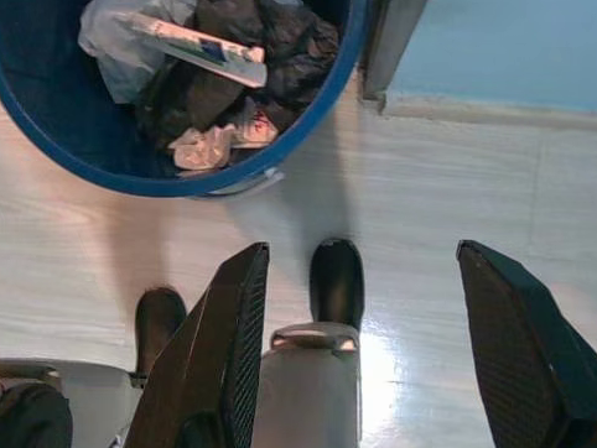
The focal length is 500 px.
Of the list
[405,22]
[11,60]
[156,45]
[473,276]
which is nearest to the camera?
[473,276]

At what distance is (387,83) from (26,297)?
0.550 meters

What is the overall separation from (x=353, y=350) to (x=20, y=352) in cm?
55.3

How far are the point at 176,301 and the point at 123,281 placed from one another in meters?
0.078

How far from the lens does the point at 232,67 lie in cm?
43.5

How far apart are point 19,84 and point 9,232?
364mm

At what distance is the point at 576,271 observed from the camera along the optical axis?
62.6 cm

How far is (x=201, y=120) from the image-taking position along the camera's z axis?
1.586 ft

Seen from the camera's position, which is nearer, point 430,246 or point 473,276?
point 473,276

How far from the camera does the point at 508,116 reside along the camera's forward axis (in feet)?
1.939

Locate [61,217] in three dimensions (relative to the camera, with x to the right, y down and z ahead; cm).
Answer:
(-31.5, -1.0, 67.1)

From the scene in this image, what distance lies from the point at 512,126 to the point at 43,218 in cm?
62.8

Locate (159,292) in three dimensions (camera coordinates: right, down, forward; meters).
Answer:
(-0.182, 0.089, 0.665)

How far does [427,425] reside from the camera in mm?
656

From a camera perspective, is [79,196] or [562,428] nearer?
[562,428]

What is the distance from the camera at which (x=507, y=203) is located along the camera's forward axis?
24.68 inches

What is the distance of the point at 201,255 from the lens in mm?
663

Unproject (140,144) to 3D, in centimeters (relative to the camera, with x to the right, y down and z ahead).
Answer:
(-15.8, -8.1, 50.1)

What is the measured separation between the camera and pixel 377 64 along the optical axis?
0.443 metres

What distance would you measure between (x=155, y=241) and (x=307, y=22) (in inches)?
14.15

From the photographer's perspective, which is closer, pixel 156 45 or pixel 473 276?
pixel 473 276

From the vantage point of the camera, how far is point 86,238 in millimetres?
671

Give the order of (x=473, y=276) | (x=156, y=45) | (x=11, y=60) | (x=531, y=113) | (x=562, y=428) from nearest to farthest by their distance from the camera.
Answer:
(x=562, y=428)
(x=473, y=276)
(x=11, y=60)
(x=156, y=45)
(x=531, y=113)
